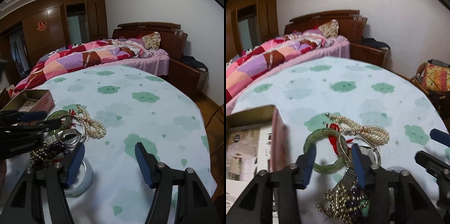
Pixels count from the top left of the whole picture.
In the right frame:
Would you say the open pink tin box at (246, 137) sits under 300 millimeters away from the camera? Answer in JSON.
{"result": true}
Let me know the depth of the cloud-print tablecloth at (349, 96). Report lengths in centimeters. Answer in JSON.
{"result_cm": 23.3}
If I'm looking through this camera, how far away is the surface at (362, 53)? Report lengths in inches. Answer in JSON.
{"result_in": 52.9}
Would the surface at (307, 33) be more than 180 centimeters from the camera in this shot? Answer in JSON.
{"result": false}
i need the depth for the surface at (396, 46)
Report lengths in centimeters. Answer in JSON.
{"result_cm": 126.2}
